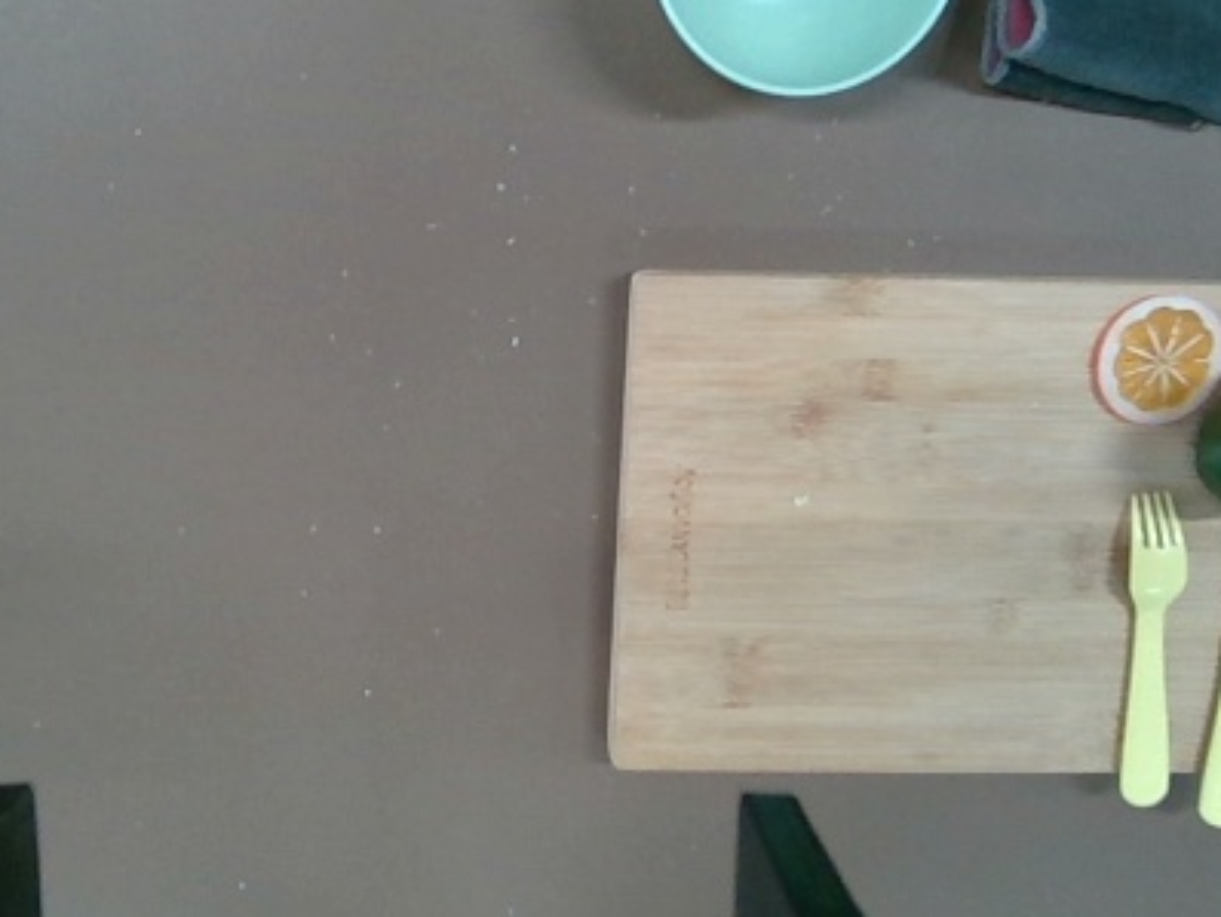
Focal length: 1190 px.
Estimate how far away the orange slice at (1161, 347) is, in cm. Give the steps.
Real span ~ 5.6 cm
Endpoints: (1161, 295), (1161, 421)
Span in the image = 421 - 295 = 126 px
Depth = focal length * real span / span in the image = 1190 * 5.6 / 126 = 52.9 cm
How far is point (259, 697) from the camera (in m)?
0.572
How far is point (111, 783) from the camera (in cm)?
58.3
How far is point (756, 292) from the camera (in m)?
0.512
